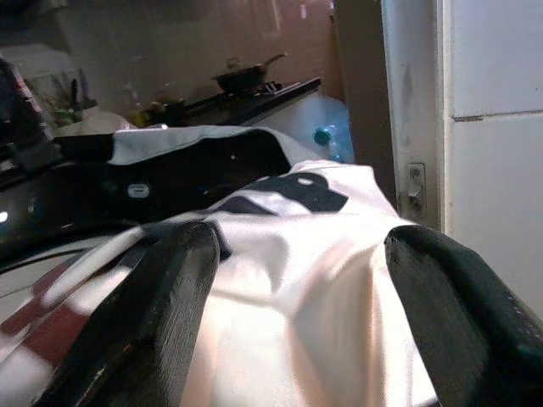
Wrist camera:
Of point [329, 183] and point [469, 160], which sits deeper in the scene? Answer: point [469, 160]
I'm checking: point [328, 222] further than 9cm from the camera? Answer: yep
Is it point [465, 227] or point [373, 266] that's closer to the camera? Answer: point [373, 266]
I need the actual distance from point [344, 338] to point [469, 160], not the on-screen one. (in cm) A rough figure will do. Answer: 26cm
